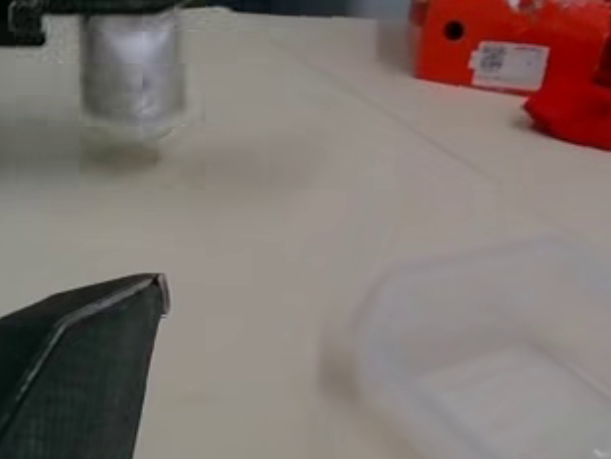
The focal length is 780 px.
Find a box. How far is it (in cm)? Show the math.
Position in the image: (499, 22)
Edge pixels: (412, 8), (606, 40)
Size in the image = √((606 − 412)² + (40 − 8)²) = 197 px
Real size ≈ 17.6 cm
Distance from the camera = focal length × real size / size in the image = 780 × 17.6 / 197 = 69.7 cm
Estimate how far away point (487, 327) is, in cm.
35.4
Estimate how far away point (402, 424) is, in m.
0.287
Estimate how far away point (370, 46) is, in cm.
78.6
